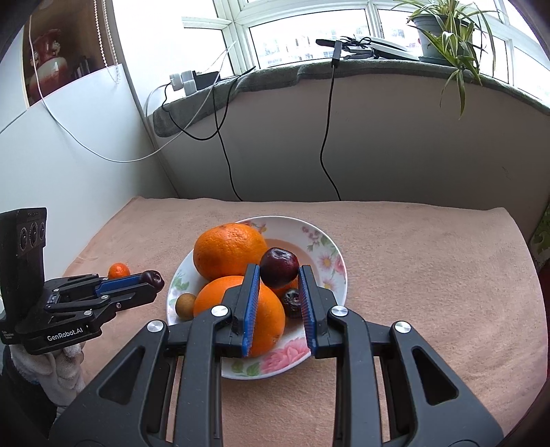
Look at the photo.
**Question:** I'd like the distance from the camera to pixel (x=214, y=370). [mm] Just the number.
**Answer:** 51

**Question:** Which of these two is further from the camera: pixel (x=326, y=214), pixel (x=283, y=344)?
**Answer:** pixel (x=326, y=214)

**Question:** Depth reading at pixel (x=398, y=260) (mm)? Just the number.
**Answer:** 195

